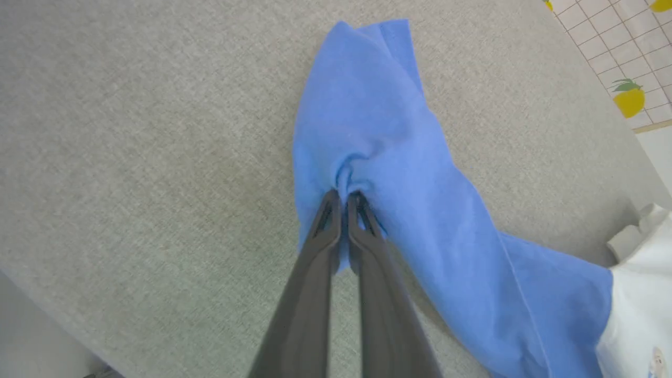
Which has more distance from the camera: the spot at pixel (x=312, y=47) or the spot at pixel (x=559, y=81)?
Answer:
The spot at pixel (x=559, y=81)
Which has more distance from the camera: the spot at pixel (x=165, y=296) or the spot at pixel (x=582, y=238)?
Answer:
The spot at pixel (x=582, y=238)
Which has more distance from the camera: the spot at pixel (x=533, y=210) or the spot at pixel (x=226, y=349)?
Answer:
The spot at pixel (x=533, y=210)
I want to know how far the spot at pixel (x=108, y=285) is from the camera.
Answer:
Around 4.9 in
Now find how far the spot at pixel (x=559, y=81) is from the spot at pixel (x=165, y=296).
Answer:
Around 15.1 in
